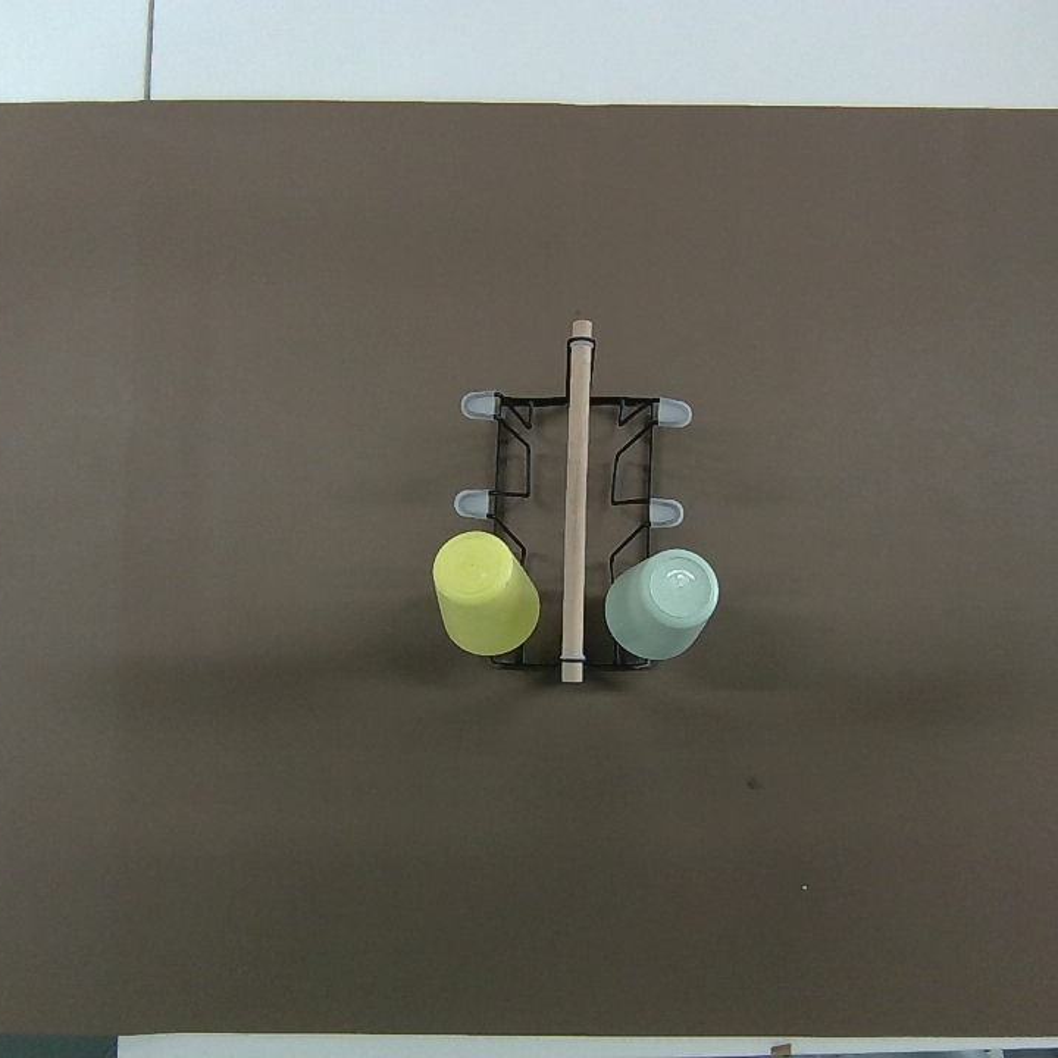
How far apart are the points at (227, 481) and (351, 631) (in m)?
0.170
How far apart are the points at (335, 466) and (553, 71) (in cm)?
40.8
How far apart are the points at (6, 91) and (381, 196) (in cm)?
35.5
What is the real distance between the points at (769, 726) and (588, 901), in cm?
20.6
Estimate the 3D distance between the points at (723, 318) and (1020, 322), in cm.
26.0
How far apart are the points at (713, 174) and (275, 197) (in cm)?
38.9
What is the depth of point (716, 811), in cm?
83.7
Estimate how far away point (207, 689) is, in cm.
84.3
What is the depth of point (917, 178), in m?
0.891
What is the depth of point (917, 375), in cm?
87.6
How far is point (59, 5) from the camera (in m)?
0.916
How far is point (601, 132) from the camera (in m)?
0.893
